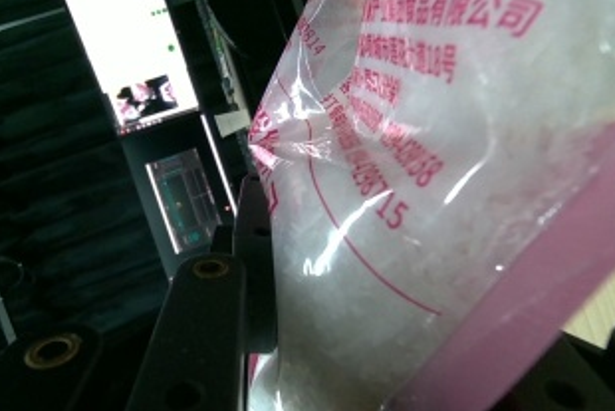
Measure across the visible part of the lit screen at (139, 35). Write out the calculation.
Real size ≈ 35.3 cm
Endpoints: (85, 54), (174, 24)
Size in the image = √((174 − 85)² + (54 − 24)²) = 94 px
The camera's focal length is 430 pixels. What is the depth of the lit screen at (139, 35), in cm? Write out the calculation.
Depth = focal length × real size ÷ size in the image = 430 × 35.3 ÷ 94 = 161.5 cm
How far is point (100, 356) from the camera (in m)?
0.06
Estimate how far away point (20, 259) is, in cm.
231.6
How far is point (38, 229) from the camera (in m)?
2.31
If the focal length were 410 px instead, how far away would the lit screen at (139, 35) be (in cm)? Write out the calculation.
Depth = focal length × real size ÷ size in the image = 410 × 35.3 ÷ 94 = 154.0 cm
